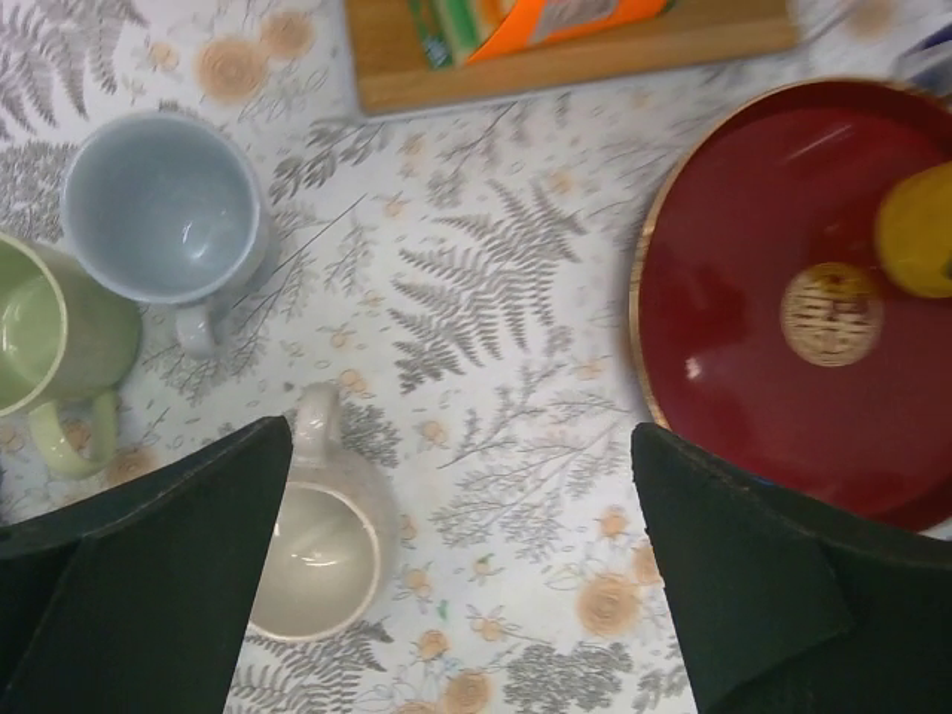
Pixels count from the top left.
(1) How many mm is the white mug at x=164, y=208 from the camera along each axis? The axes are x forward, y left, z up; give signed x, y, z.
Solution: (303, 157, 80)
